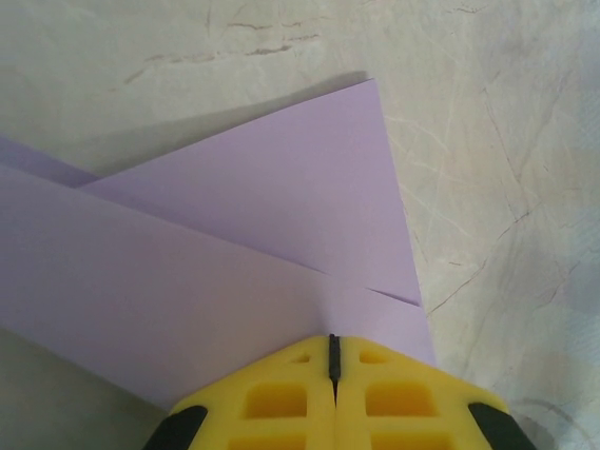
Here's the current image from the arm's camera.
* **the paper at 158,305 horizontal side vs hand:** left
